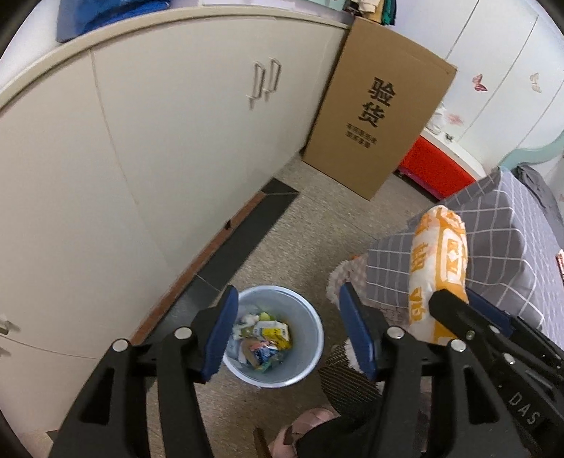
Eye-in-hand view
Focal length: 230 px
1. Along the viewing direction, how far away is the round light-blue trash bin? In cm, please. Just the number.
53.4
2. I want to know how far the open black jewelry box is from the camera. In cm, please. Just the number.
No open black jewelry box in view.
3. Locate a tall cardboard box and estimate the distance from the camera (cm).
<377, 115>, 81.6 cm
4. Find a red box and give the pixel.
<435, 171>
